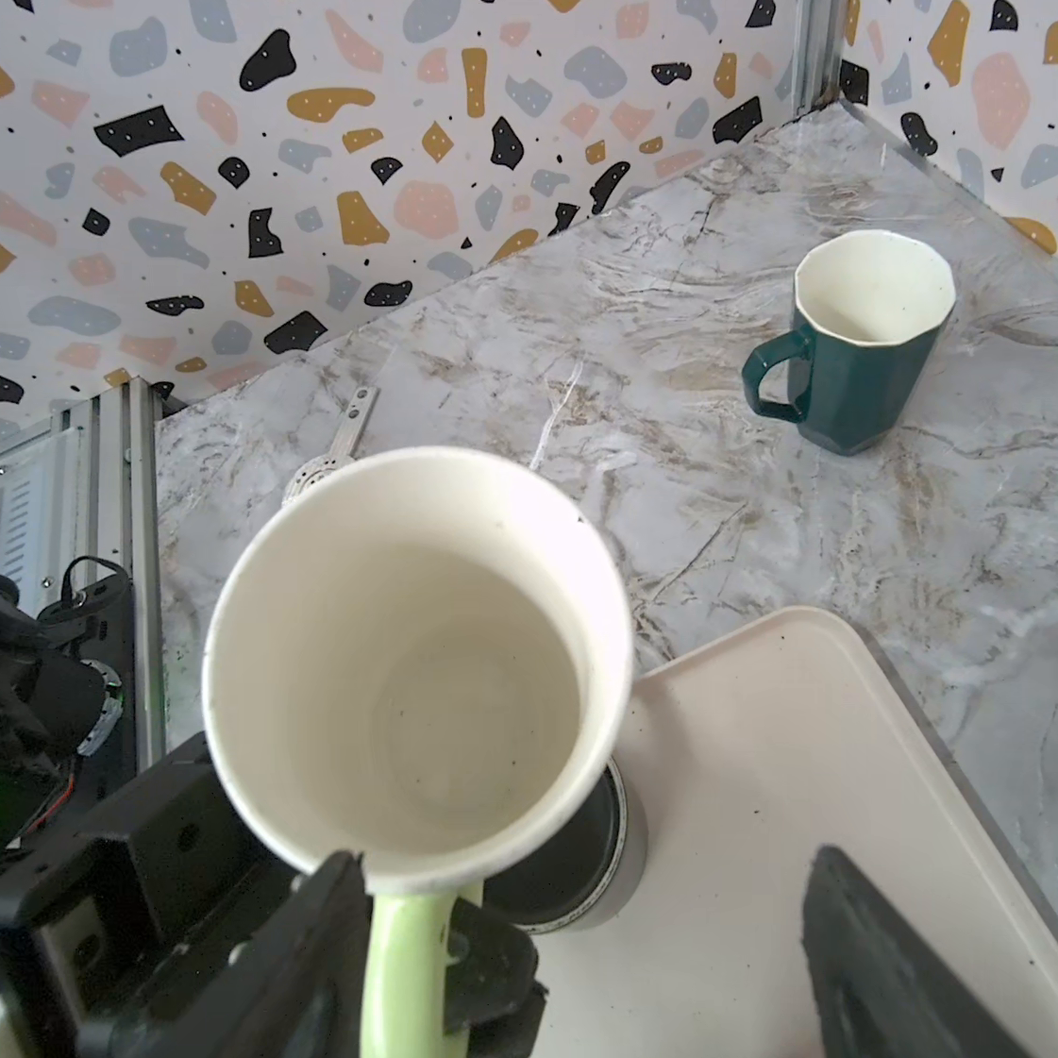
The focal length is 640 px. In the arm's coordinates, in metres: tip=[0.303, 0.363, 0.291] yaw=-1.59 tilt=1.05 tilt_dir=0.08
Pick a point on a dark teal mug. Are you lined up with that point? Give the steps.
Dark teal mug: pixel (873, 282)
Going straight down, the gripper lands at: (670, 939)
Offset right in the picture ≈ 0.154 m
Offset up in the picture ≈ 0.313 m
Picture right, in the arm's axes = (cos(yaw), sin(yaw)) = (cos(-1.59), sin(-1.59)) = (-0.019, -1.000)
Picture up, in the arm's axes = (-sin(yaw), cos(yaw)) = (1.000, -0.019)
Move = offset right × picture right + offset up × picture up = 0.154 × (-0.019, -1.000) + 0.313 × (1.000, -0.019) = (0.310, -0.160) m
Target = tip + move = (0.303, 0.363) + (0.310, -0.160) = (0.613, 0.203) m
Length of the move = √(0.310² + (-0.160)²) = 0.349 m
Lined up (within 0.02 m)? 0.349 ≥ 0.02, so no
